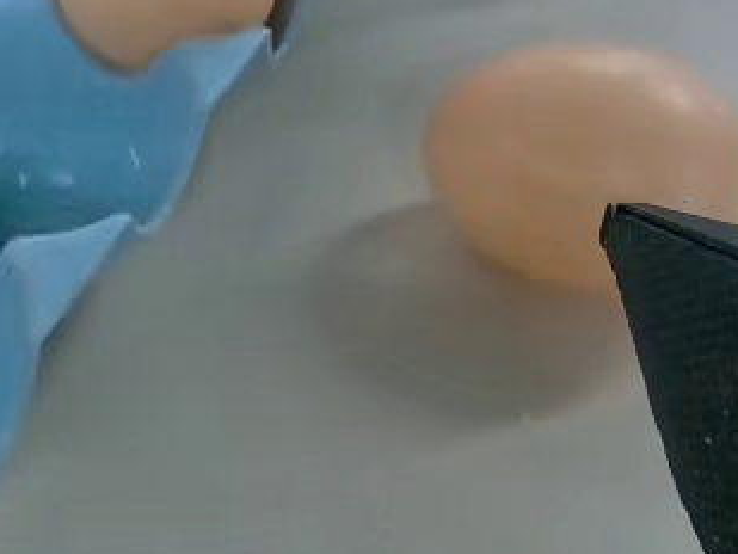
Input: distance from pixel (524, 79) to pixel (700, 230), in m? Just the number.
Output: 0.066
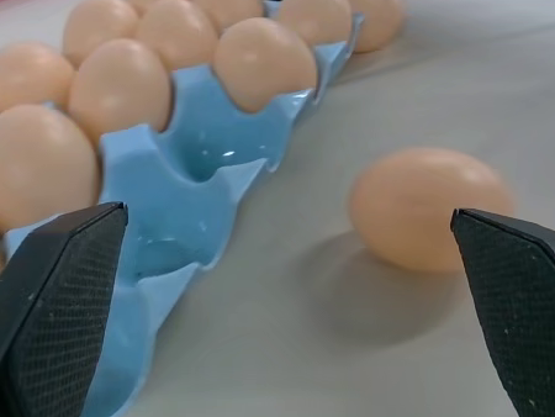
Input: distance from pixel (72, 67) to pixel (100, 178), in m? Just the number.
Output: 0.066
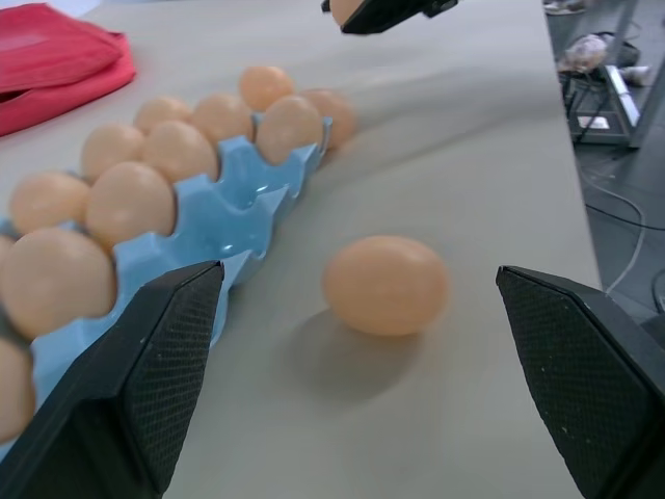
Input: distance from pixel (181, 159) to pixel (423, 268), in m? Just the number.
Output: 0.143
